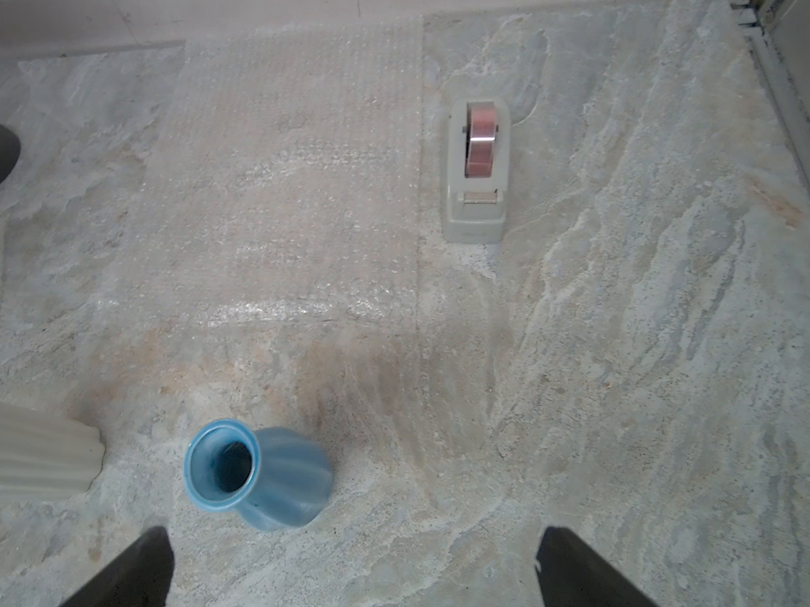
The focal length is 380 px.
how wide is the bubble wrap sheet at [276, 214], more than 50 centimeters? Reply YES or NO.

NO

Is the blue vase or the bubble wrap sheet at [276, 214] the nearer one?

The blue vase

